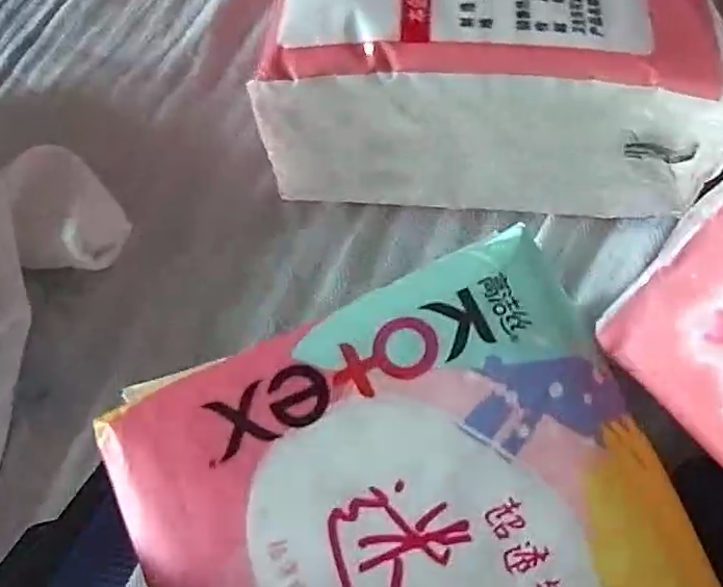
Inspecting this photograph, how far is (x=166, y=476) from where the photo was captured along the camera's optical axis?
8.0 cm

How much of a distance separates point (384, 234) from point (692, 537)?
3.43 inches

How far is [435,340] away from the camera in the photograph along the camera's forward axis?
3.22 inches

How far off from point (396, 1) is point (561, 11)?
2.5 cm

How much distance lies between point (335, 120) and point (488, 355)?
0.159 ft

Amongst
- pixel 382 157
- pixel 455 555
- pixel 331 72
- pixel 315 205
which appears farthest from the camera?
pixel 315 205

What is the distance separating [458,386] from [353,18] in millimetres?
56

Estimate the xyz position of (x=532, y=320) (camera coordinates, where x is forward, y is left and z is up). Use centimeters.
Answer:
(8.2, -2.2, -0.4)

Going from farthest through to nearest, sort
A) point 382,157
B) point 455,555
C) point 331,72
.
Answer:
point 382,157, point 331,72, point 455,555

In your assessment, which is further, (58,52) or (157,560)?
(58,52)

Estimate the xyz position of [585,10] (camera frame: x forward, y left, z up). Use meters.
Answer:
(0.086, -0.033, 0.043)

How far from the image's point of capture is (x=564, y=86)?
0.087 meters

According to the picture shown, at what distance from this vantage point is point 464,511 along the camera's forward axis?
0.074m

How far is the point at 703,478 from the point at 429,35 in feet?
0.265

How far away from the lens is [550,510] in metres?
0.073

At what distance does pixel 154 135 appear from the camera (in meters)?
0.149

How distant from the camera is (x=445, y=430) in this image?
0.255 ft

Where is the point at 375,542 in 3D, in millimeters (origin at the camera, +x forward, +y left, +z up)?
(74, -1, -30)

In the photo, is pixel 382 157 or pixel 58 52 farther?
pixel 58 52

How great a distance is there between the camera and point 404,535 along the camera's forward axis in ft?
0.242

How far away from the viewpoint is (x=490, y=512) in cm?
7.4

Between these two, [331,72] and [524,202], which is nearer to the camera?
[331,72]
